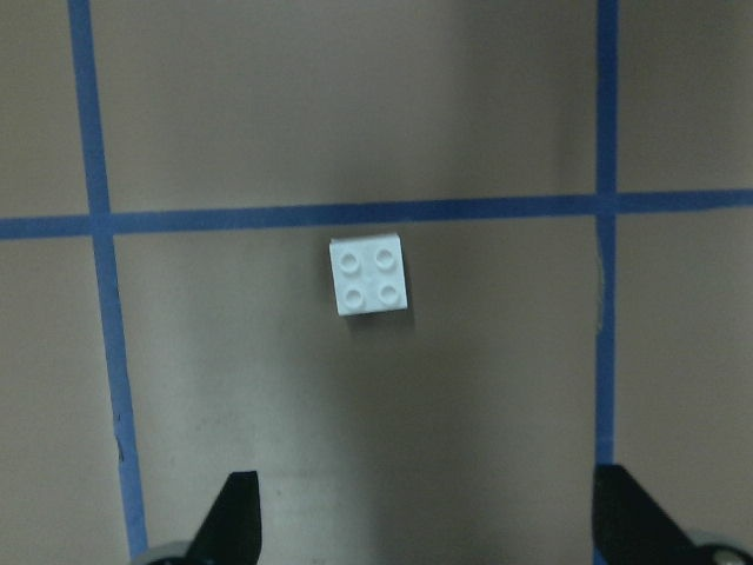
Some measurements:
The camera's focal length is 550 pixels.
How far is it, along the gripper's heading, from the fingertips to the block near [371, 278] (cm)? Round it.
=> 9 cm
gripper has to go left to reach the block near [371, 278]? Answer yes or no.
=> yes
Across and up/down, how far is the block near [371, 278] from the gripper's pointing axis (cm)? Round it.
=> left: 2 cm, up: 5 cm
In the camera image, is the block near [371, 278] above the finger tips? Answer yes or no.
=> yes
